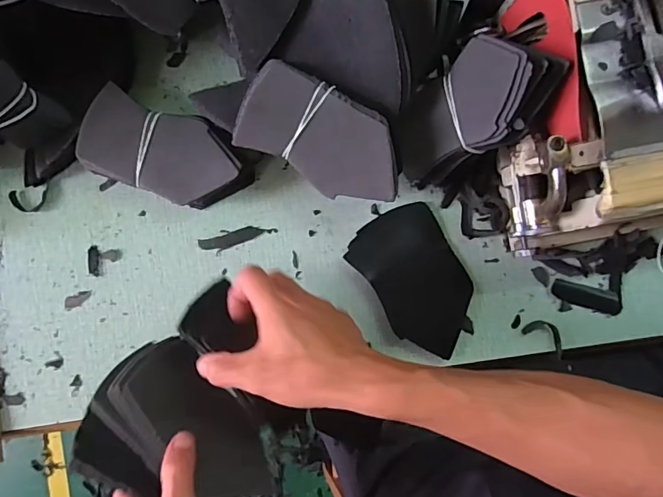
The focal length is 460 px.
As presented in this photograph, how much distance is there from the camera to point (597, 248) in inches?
18.20

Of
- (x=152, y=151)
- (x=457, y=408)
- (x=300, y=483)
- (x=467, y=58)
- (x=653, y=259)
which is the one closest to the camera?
(x=457, y=408)

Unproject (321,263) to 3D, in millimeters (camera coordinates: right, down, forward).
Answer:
(-10, 15, 460)

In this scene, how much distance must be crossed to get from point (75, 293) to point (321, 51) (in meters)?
0.325

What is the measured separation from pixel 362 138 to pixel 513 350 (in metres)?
0.259

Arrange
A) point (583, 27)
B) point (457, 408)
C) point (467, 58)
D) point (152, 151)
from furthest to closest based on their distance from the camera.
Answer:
point (152, 151)
point (467, 58)
point (583, 27)
point (457, 408)

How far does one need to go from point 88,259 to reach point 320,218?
23.0 centimetres

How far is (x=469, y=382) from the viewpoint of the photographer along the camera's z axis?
296mm

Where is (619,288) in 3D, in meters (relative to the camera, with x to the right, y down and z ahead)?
(0.289, 0.040, 0.462)

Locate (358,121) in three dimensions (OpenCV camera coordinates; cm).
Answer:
(2.2, -10.5, 38.2)

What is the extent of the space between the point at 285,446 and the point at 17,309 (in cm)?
88.2

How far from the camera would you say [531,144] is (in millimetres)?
385

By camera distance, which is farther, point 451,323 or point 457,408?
point 451,323

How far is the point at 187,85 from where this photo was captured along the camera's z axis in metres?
0.460

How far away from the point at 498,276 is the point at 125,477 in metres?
0.370

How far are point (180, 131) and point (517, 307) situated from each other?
0.366 m

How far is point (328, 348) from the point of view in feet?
1.023

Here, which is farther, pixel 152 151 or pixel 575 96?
pixel 152 151

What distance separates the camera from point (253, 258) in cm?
45.7

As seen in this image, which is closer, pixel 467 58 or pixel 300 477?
pixel 467 58

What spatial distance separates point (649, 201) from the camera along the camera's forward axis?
335 mm

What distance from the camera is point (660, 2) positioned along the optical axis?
1.046 ft

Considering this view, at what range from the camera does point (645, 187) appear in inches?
13.00
